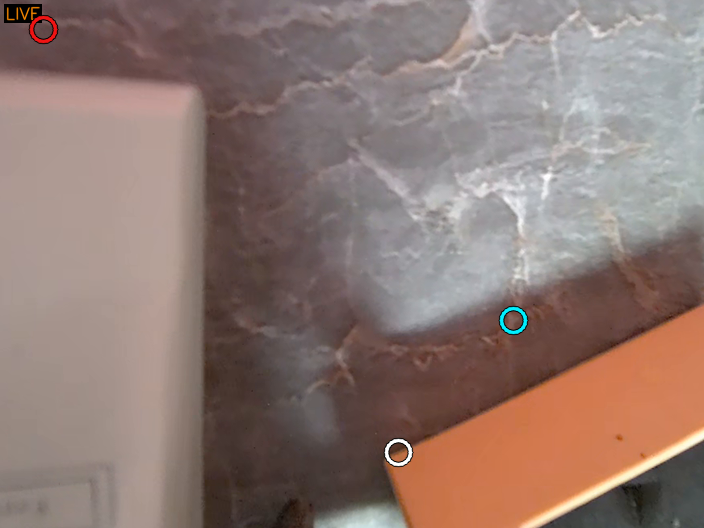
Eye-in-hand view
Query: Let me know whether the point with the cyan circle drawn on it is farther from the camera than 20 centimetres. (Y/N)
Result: N
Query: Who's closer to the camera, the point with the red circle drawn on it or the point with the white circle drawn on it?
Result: the point with the red circle drawn on it
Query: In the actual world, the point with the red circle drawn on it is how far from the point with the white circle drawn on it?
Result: roughly 8.4 centimetres
